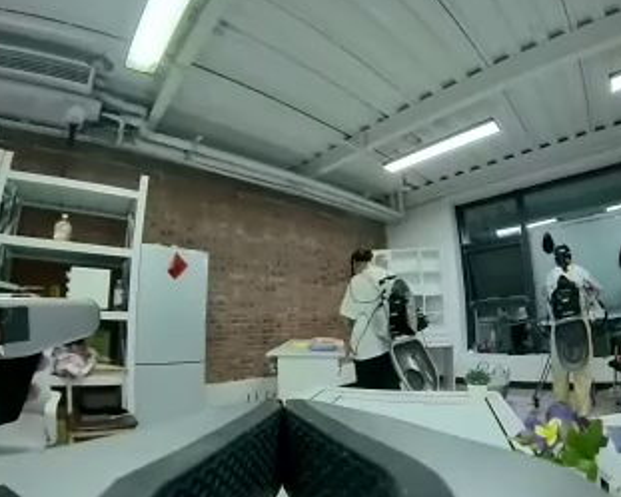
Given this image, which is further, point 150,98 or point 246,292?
point 246,292

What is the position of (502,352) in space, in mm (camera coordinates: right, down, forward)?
(2548, 1358, 3537)

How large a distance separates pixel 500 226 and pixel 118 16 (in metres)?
4.686

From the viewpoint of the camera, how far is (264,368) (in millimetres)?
2998

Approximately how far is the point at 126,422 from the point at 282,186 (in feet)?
8.659

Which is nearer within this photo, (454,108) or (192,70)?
(192,70)

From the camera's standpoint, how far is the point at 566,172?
10.330 ft

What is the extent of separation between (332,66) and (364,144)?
38.13 inches

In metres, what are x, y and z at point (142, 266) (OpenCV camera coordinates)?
(-1.129, 0.121, 1.852)

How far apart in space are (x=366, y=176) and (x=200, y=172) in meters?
2.185

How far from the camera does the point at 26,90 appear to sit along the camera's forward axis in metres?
1.471

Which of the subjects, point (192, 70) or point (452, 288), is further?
point (452, 288)

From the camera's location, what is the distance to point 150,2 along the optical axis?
110.3cm

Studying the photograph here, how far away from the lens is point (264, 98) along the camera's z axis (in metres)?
2.465

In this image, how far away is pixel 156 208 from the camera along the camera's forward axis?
2539mm

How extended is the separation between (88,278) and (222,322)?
1.407m

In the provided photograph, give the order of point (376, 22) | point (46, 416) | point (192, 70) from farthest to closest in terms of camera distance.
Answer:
point (192, 70), point (376, 22), point (46, 416)

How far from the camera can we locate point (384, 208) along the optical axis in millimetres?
4089

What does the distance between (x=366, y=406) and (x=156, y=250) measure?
1.726 meters

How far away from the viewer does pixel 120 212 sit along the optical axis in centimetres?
216.6

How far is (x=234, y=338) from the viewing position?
283.8 cm

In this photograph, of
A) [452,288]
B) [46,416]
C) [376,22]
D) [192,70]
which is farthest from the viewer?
[452,288]

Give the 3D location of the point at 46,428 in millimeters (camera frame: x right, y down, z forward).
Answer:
(-1244, 865, 999)
